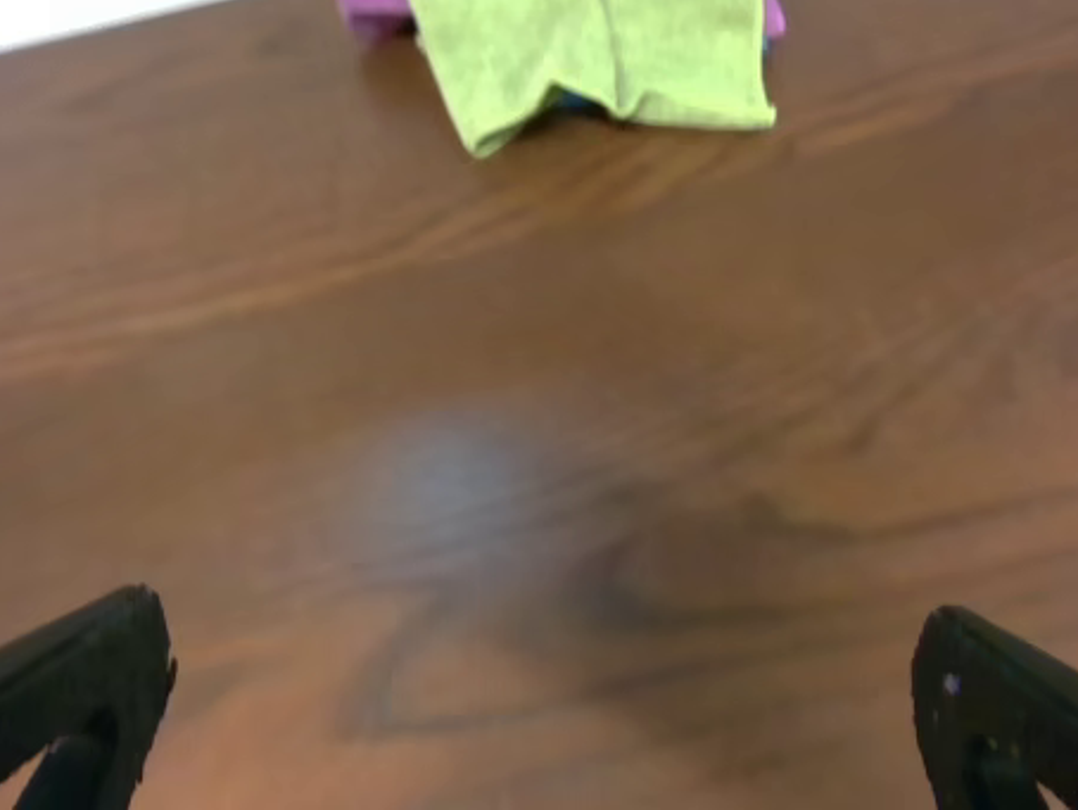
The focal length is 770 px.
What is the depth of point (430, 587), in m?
0.303
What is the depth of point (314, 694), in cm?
28.2
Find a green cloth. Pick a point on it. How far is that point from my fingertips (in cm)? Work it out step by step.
Where the fingertips would meet: pixel (534, 661), depth ≈ 9.5 cm
Green cloth: pixel (630, 29), depth ≈ 45.7 cm
Forward = object depth − fingertip depth = 45.7 − 9.5 = 36.2 cm
Right of the fingertips ≈ 5.6 cm
Down from the fingertips ≈ -24.2 cm
Total distance = √(forward² + right² + down²) = √(36.2² + 5.6² + (-24.2)²) = 43.9 cm
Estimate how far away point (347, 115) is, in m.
0.493
